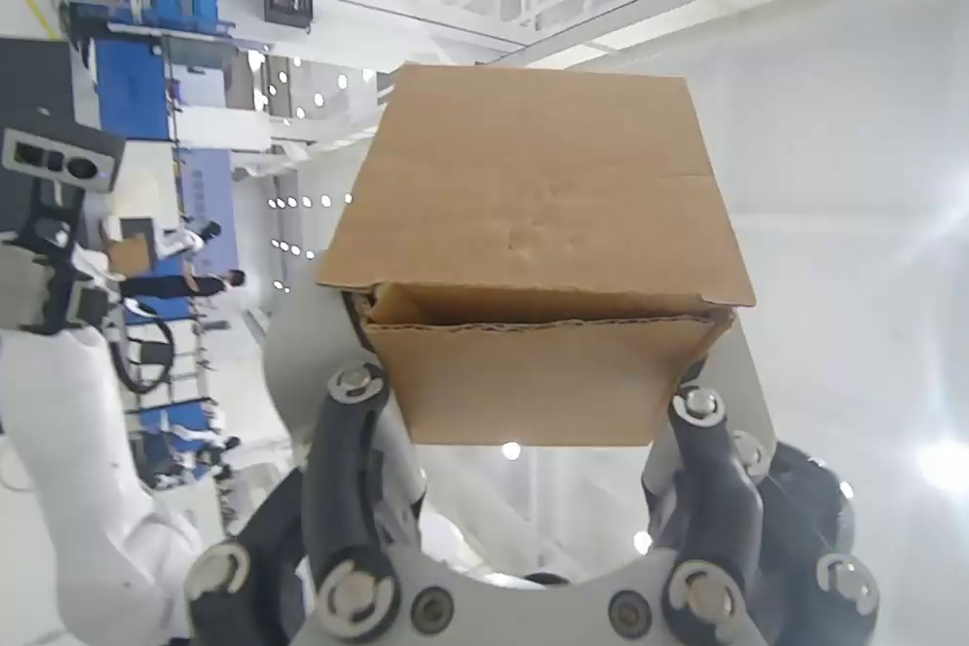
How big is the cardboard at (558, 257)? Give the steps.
Actual size: about 8.3 cm
Edges: (327, 252), (742, 261)
Apparent size = sqrt((742 - 327)^2 + (261 - 252)^2) = 415 px
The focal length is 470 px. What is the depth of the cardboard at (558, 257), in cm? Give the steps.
Depth = focal length * actual size / apparent size = 470 * 8.3 / 415 = 9.4 cm
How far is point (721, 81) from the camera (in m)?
4.760
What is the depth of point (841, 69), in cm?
389.7
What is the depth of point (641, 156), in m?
0.111
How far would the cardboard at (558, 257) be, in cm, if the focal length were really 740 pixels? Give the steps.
Depth = focal length * actual size / apparent size = 740 * 8.3 / 415 = 14.8 cm
